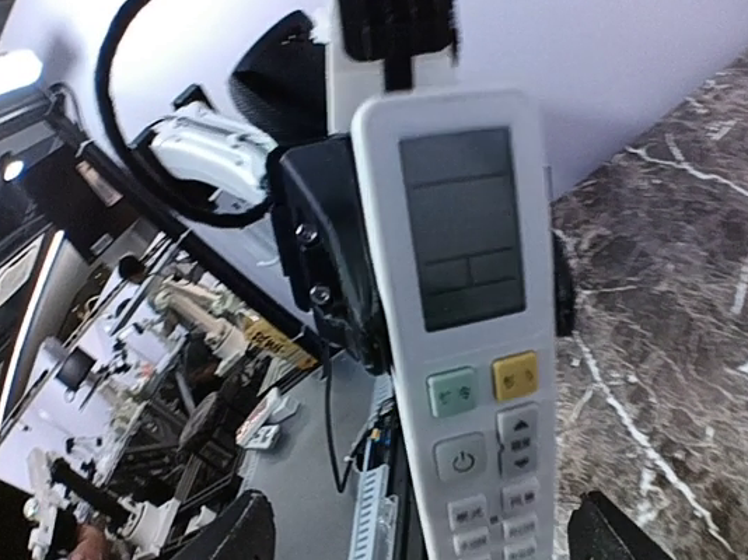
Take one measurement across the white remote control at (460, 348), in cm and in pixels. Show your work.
Physical size: about 3.4 cm
Opposite edges: (394, 358), (553, 336)
Size in the image = sqrt((553 - 394)^2 + (358 - 336)^2) = 161 px
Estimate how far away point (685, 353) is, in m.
0.343
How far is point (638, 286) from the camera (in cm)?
43.5
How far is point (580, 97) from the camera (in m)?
0.640
